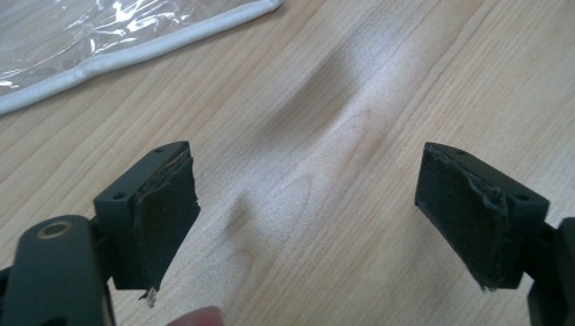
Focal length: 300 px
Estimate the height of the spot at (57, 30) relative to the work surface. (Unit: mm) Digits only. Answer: 0
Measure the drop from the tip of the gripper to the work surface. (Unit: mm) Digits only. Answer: 16
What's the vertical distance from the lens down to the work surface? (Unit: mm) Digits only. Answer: 124
